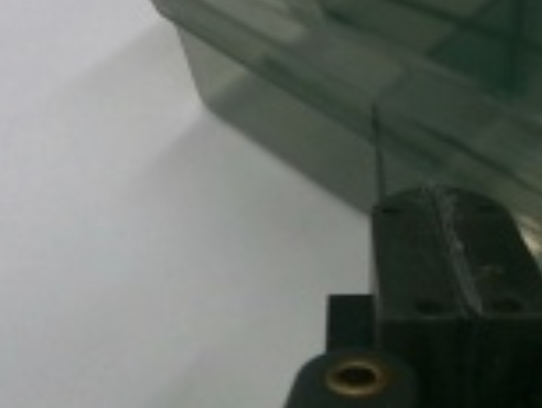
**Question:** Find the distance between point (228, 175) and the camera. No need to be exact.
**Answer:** Close to 19 cm.

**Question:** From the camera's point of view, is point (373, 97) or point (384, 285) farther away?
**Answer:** Point (373, 97).

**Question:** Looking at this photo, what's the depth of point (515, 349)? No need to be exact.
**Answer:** Depth: 7 cm.

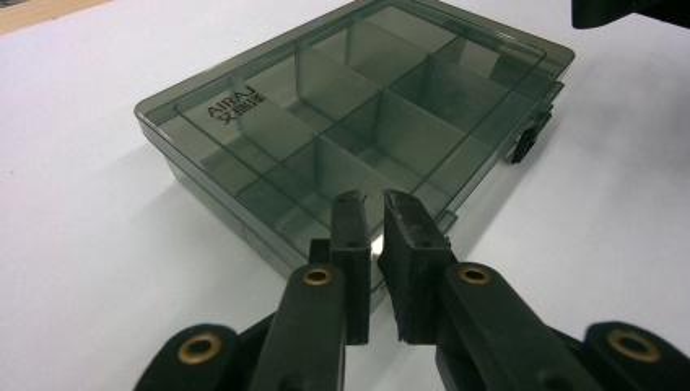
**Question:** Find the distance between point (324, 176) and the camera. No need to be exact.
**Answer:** Close to 17 cm.

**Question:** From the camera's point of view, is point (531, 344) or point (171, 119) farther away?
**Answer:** Point (171, 119).

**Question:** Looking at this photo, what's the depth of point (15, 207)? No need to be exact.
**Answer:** Depth: 17 cm.

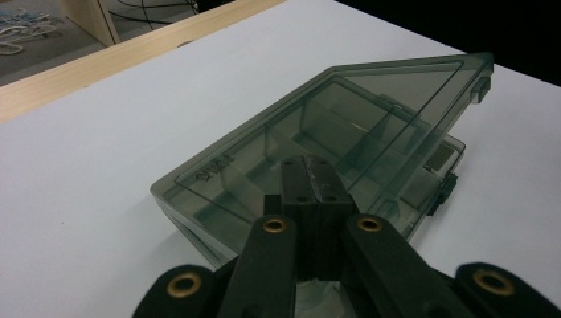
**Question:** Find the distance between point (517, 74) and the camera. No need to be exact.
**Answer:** Close to 37 cm.

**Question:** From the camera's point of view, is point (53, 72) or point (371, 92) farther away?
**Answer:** Point (53, 72).

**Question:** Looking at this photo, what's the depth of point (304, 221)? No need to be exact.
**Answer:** Depth: 8 cm.

